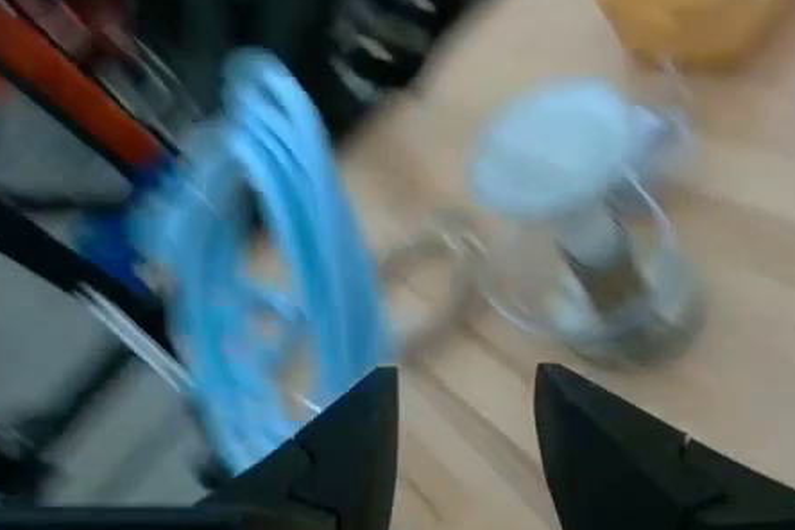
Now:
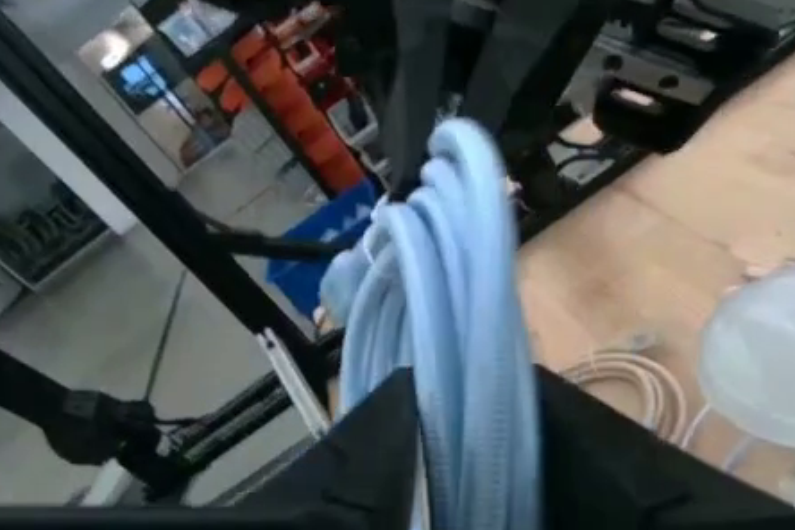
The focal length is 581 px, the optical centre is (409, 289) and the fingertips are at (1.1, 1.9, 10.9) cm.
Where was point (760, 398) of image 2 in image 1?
[506, 186]
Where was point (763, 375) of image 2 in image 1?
[507, 176]
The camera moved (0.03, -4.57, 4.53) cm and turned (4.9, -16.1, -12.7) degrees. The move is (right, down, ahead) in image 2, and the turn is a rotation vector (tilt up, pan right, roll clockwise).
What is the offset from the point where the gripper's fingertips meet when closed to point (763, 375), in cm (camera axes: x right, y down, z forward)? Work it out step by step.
Match in image 1: (507, 176)
Lens distortion: small
Without the rotation = (507, 176) rotated by (-4.9, 16.1, 12.7) degrees = (705, 264)
Shift in y = 264 − 375 = -111 px
Pixels from centre = 264 − 289 = -25 px
Depth = (focal length × move down − pixels from centre × move ahead) ÷ shift = (581 × (-4.57) − (-25) × 4.53) ÷ (-111) = (-2655.17 − (-113.25)) ÷ (-111) = -2541.92 ÷ (-111) = 22.9 cm
Right of the camera ≈ 14.1 cm
Down from the camera ≈ 3.4 cm
From the fingertips = (right, down, depth) − fingertips = (14.1, 3.4, 22.9) − (1.1, 1.9, 10.9) = (13.0, 1.5, 12.0) cm
Would the fingertips close on that exact spot? no
